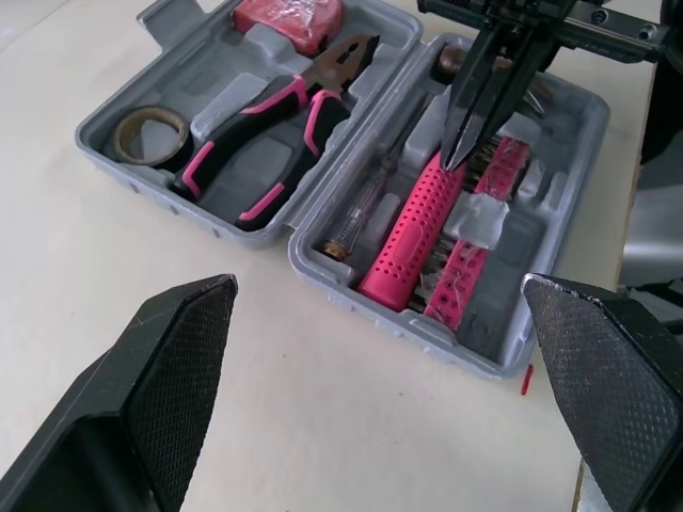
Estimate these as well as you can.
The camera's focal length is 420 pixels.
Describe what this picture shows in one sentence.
An open grey plastic case of pink and black hand tools lies on a pale tabletop, with a second robotic gripper reaching into it and two dark gripper fingers in the foreground.
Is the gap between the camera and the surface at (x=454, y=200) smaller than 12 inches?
Yes.
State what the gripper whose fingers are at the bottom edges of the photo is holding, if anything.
Nothing; its fingers are open and empty.
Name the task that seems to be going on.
Picking or placing tools in a case
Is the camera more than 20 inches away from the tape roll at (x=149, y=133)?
No.
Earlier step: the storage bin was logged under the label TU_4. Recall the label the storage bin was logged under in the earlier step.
TU_4
